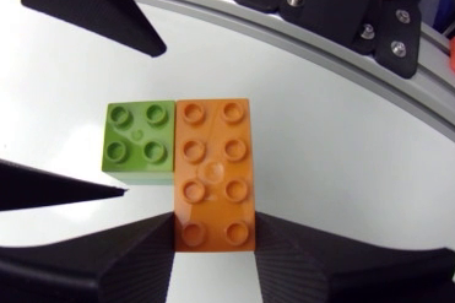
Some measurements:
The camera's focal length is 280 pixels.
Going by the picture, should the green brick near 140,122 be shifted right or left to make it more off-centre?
left
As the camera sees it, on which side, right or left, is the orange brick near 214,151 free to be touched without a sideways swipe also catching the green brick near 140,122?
right
